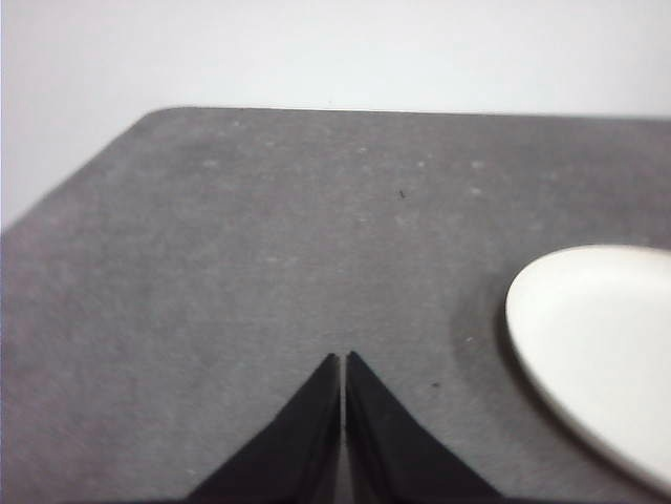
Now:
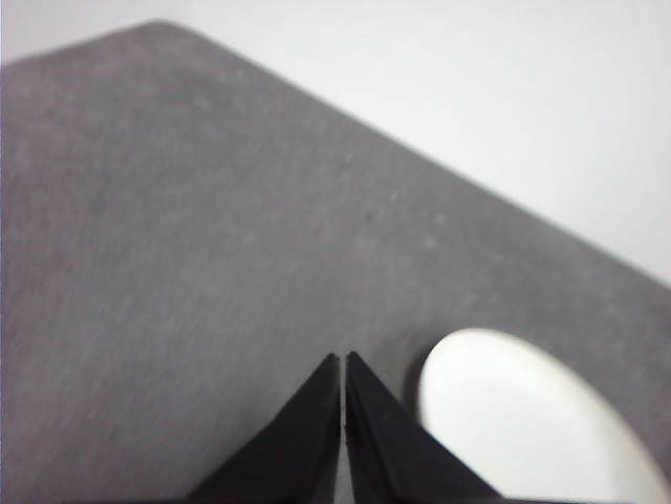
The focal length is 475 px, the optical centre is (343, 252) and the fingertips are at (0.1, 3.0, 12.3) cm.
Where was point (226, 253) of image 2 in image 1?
[273, 283]
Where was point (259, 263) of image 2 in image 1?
[307, 279]
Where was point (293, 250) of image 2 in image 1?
[336, 255]
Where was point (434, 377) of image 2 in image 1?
[518, 316]
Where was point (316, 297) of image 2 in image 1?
[373, 289]
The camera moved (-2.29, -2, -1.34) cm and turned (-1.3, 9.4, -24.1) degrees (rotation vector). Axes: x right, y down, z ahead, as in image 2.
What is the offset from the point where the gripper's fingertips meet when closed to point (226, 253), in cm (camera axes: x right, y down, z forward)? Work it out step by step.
Same point in image 1: (273, 283)
Lens distortion: small
Without the rotation = (273, 283) rotated by (1.3, -9.4, 24.1) degrees = (188, 224)
Parallax in x = 188 - 226 = -38 px
Pixels from centre = 188 - 343 = -155 px
Depth = (focal length * move right - pixels from centre * move ahead) / parallax = (475 * (-2.29) - (-155) * (-1.34)) / (-38) = (-1087.75 - 207.7) / (-38) = -1295.45 / (-38) = 34.1 cm
Right of the camera = (x - centre x) * depth / focal length = (226 - 343) * 34.1 / 475 = -8.4 cm
Down from the camera = (y - centre y) * depth / focal length = (253 - 252) * 34.1 / 475 = 0.1 cm
From the fingertips = (right, down, depth) - fingertips = (-8.4, 0.1, 34.1) - (0.1, 3.0, 12.3) = (-8.5, -2.9, 21.8) cm
Between the fingers? no
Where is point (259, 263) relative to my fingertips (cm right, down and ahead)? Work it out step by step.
Same point in image 1: (307, 279)
Lens distortion: small
Without the rotation = (307, 279) rotated by (1.3, -9.4, 24.1) degrees = (223, 235)
Parallax in x = 223 - 259 = -36 px
Pixels from centre = 223 - 343 = -120 px
Depth = (focal length * move right - pixels from centre * move ahead) / parallax = (475 * (-2.29) - (-120) * (-1.34)) / (-36) = (-1087.75 - 160.8) / (-36) = -1248.55 / (-36) = 34.7 cm
Right of the camera = (x - centre x) * depth / focal length = (259 - 343) * 34.7 / 475 = -6.1 cm
Down from the camera = (y - centre y) * depth / focal length = (263 - 252) * 34.7 / 475 = 0.8 cm
From the fingertips = (right, down, depth) - fingertips = (-6.1, 0.8, 34.7) - (0.1, 3.0, 12.3) = (-6.2, -2.2, 22.4) cm
Between the fingers? no
